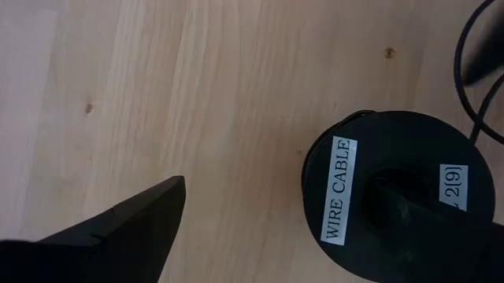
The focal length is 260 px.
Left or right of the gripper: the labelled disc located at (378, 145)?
Right
